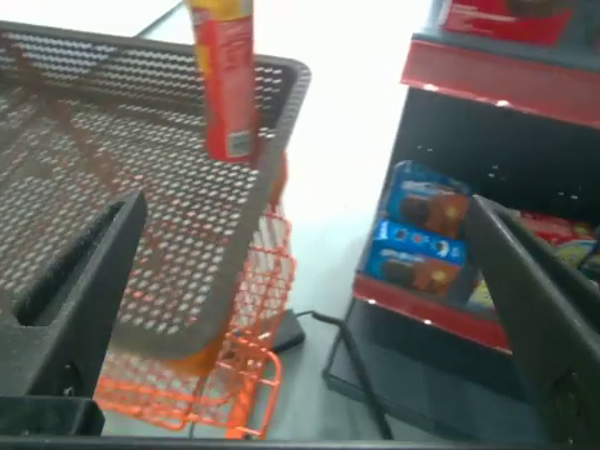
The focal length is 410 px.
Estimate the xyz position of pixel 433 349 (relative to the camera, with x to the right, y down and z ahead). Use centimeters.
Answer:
(33.4, 31.5, 105.2)

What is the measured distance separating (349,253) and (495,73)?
99.9cm

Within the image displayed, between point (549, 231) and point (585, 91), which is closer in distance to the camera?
point (585, 91)

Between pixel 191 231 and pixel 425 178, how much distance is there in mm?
483

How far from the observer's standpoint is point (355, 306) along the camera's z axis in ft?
3.667

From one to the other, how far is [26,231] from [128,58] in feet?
0.796

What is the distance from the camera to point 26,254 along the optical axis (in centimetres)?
37.4

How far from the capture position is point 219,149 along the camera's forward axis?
43.0cm

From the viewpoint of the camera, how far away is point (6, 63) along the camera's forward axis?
0.519m

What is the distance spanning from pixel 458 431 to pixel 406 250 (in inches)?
21.31

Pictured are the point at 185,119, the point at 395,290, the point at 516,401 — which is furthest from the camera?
the point at 516,401

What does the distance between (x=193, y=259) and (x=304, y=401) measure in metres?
0.784

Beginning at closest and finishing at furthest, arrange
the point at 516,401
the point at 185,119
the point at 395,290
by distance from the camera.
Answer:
1. the point at 185,119
2. the point at 395,290
3. the point at 516,401

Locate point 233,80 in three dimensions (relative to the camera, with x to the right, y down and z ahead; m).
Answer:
(-0.061, -0.131, 0.369)

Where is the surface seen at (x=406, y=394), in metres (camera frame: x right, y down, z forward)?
(0.251, 0.401, 0.979)

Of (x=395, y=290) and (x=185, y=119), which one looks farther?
(x=395, y=290)

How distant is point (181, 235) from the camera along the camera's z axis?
1.317 ft

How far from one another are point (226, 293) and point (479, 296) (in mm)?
504

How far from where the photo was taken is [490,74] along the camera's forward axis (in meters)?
0.384

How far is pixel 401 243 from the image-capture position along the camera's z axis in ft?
2.114

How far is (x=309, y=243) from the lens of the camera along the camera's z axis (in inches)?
54.32

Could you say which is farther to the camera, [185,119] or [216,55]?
[185,119]

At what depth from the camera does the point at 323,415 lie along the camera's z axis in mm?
1017
